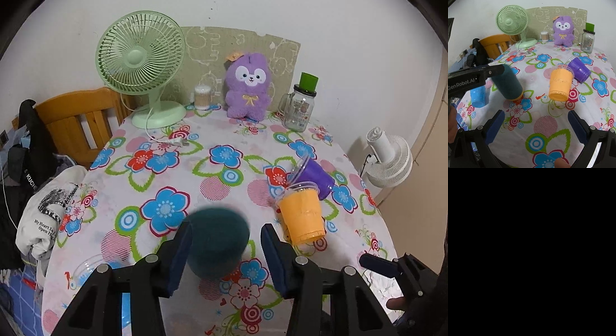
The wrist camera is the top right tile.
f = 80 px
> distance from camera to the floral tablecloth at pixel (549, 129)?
16.7 cm
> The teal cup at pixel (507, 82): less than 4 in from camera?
no
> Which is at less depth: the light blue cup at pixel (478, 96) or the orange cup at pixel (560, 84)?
the orange cup
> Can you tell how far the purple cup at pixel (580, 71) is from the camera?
21.1 cm
